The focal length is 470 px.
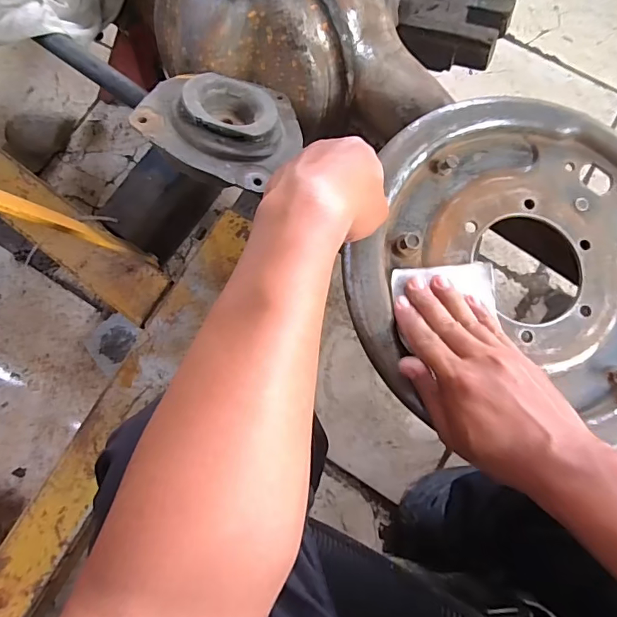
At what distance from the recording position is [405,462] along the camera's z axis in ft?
2.38

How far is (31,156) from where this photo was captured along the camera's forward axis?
2.434 ft

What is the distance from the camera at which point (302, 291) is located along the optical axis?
241mm

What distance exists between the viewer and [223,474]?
0.648 ft

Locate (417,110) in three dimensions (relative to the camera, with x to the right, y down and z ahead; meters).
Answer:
(0.101, -0.189, 0.440)

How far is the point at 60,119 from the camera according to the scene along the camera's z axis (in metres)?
0.71

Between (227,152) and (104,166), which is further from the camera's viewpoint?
(104,166)

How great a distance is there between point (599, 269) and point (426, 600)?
1.140ft

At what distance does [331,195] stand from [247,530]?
16.9 cm

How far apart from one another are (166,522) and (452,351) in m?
0.23

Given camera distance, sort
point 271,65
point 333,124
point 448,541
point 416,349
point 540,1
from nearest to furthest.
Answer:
point 416,349, point 271,65, point 333,124, point 448,541, point 540,1

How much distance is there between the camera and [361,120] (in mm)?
461

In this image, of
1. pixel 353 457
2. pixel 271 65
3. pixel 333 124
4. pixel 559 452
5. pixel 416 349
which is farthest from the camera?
pixel 353 457

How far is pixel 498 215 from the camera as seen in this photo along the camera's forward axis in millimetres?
407

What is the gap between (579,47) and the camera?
851mm

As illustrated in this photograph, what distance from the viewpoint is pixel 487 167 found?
1.358ft

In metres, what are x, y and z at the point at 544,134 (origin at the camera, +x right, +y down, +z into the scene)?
(0.204, -0.154, 0.419)

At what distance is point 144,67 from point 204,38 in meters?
0.34

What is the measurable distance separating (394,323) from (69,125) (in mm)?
664

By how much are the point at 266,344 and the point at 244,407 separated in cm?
3.1

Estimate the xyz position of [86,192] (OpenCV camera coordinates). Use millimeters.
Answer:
(-380, -200, 750)

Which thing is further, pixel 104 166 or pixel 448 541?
pixel 104 166

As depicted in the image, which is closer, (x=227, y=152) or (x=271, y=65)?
(x=227, y=152)
